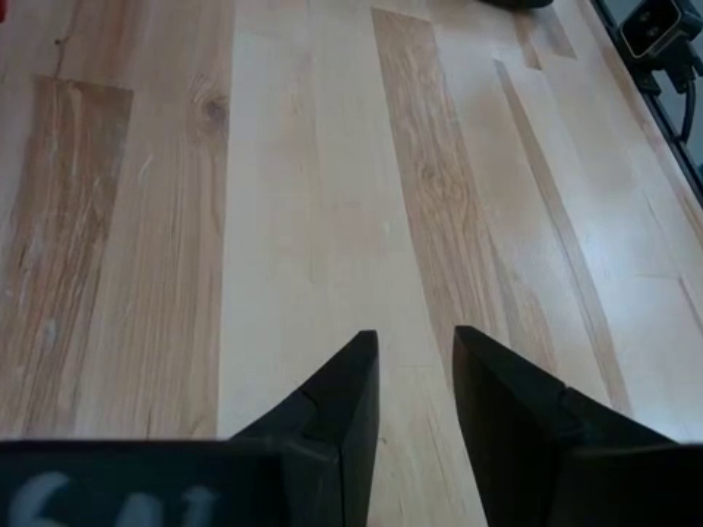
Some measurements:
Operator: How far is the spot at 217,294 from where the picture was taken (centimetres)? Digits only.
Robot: 19.2
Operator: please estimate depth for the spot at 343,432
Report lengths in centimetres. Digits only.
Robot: 6.0
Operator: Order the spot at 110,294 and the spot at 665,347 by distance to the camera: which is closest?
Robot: spot at 110,294
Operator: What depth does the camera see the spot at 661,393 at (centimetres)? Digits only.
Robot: 23.3
